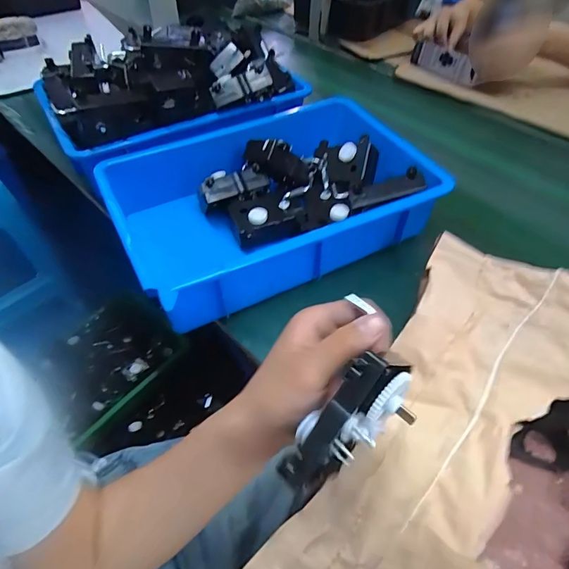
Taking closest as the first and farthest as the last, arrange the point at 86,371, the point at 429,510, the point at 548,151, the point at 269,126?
the point at 429,510 → the point at 269,126 → the point at 548,151 → the point at 86,371

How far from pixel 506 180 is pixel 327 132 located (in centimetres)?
34.8

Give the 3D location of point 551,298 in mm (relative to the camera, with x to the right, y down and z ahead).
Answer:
(284, 15, 424)

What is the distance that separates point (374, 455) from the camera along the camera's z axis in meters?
0.381

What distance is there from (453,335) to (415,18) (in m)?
1.180

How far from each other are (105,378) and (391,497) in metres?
0.875

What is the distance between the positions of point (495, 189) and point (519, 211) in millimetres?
66

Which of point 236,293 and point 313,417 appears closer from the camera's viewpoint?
point 313,417

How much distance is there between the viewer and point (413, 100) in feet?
2.977

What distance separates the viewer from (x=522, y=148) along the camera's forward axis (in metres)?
0.761

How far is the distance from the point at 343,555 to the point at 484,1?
4.572 feet

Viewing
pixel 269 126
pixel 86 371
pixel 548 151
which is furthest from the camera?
pixel 86 371

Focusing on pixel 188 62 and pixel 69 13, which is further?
pixel 69 13

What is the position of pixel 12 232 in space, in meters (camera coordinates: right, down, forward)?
(-0.826, -0.159, 1.211)

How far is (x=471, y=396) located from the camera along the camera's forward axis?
398 mm

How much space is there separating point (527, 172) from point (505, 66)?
0.420m

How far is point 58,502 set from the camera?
331 millimetres

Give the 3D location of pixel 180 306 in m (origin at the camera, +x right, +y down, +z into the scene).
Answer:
(-0.114, 0.024, 0.440)

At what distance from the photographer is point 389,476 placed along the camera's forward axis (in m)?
0.355

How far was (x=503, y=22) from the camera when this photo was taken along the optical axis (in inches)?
33.52

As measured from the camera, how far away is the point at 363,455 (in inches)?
15.14

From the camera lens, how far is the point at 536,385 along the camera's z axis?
37.5cm

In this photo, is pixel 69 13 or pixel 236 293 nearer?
pixel 236 293
